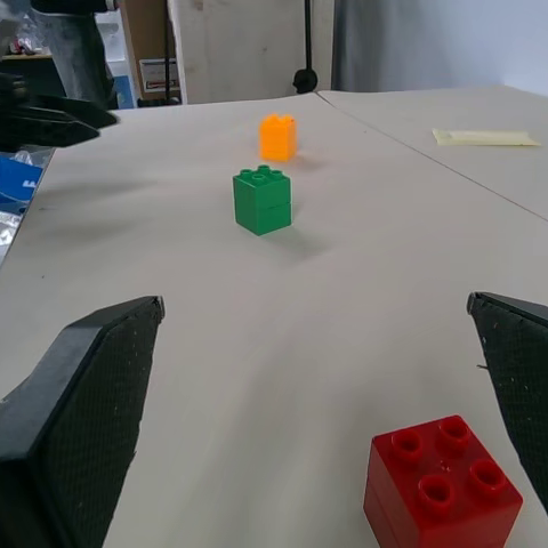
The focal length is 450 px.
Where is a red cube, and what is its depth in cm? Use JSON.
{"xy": [438, 493], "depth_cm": 12.2}
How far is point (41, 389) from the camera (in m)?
0.062
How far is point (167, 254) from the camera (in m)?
0.314
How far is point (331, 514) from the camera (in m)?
0.153
